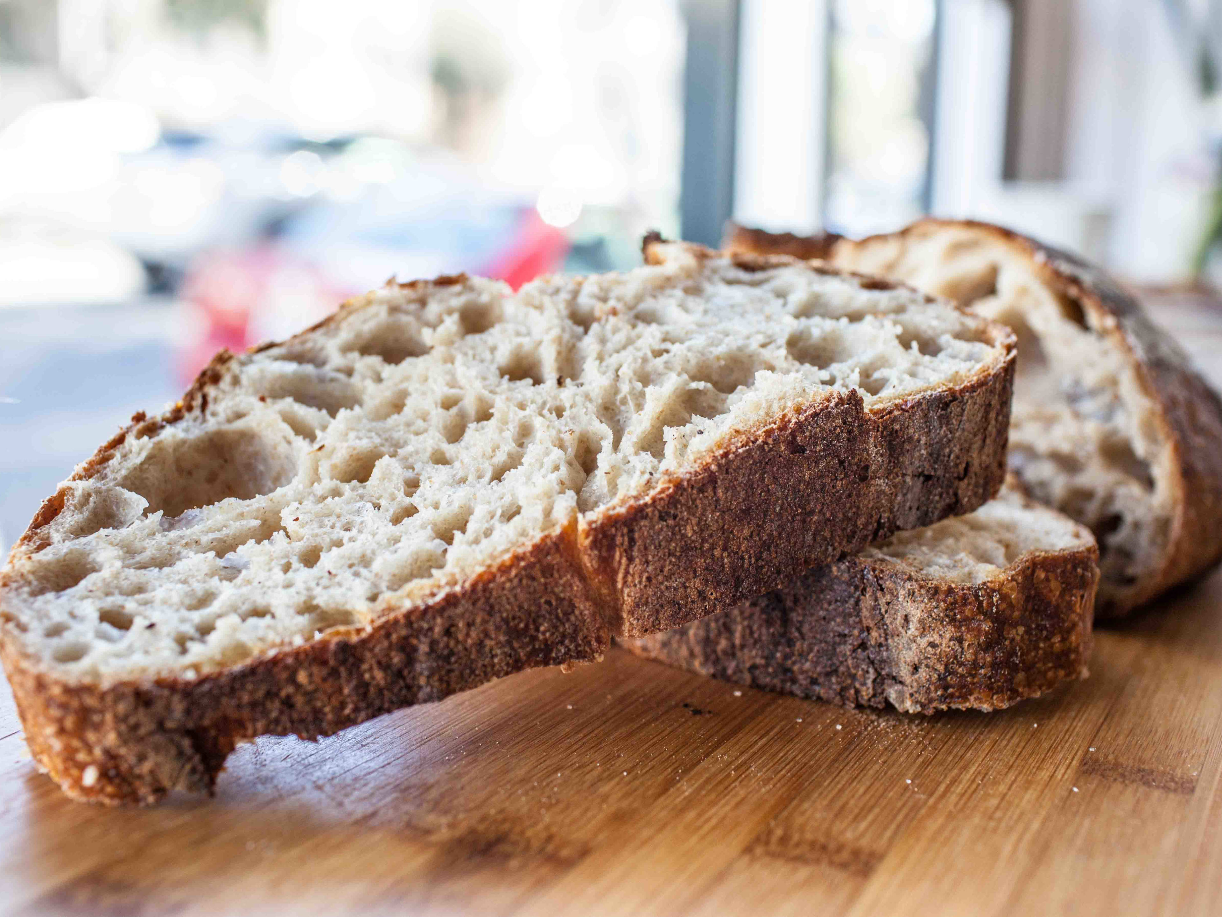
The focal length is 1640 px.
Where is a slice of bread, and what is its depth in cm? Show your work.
Pixel: (916, 618)
Endpoints: (638, 654), (1096, 581)
Size in the image = sqrt((1096 - 638)^2 + (654 - 581)^2) = 464 px
Real size: about 8.2 cm
Depth = focal length * real size / size in the image = 1640 * 8.2 / 464 = 29.0 cm
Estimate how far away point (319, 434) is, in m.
0.286
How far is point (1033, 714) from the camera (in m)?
0.287
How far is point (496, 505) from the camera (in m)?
0.266
